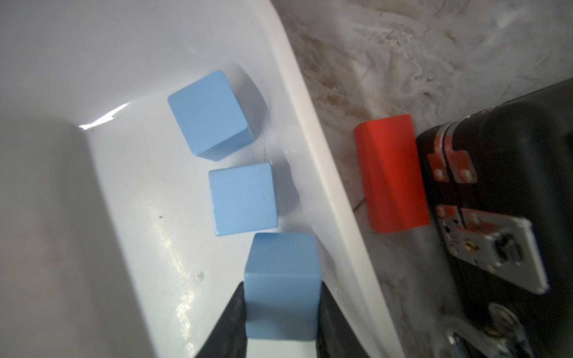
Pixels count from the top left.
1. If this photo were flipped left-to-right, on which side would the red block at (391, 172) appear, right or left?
Left
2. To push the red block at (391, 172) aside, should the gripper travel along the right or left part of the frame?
Right
